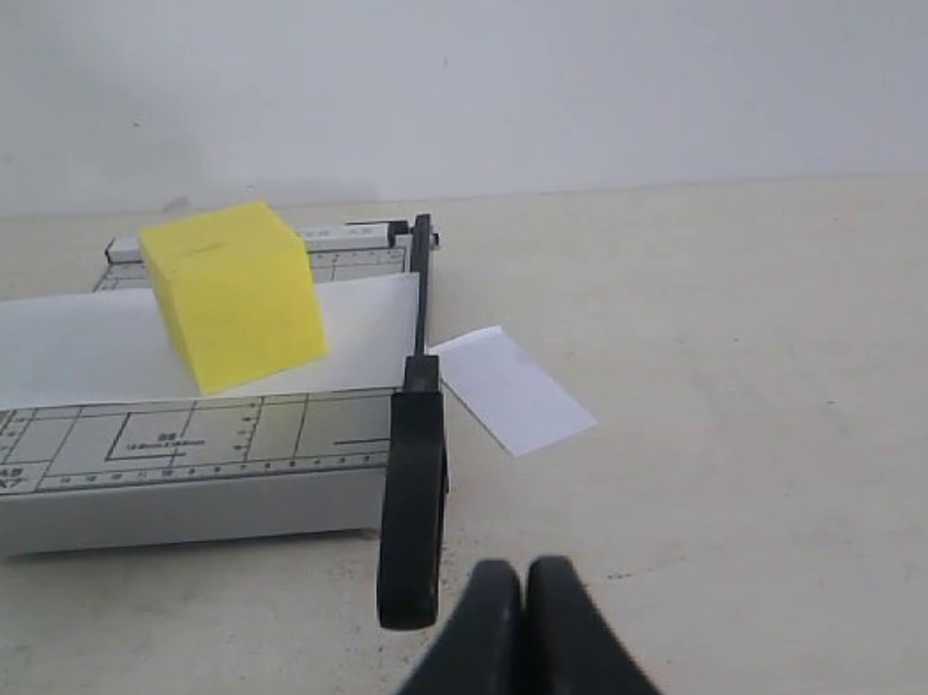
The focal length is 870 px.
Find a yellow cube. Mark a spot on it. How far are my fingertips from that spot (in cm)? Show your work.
Where the fingertips would meet: pixel (523, 618), depth: about 12.0 cm
Yellow cube: pixel (230, 269), depth: about 38.1 cm
Forward = object depth - fingertip depth = 38.1 - 12.0 = 26.1 cm
Right of the fingertips: about -12.9 cm
Down from the fingertips: about -8.3 cm
Distance = sqrt(forward^2 + right^2 + down^2) = sqrt(26.1^2 + (-12.9)^2 + (-8.3)^2) = 30.3 cm
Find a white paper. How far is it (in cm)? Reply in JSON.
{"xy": [492, 375], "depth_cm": 47.4}
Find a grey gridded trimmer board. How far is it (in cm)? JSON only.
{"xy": [64, 478], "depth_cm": 35.9}
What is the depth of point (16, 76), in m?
0.60
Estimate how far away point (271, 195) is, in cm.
65.9
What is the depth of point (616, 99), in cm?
62.7
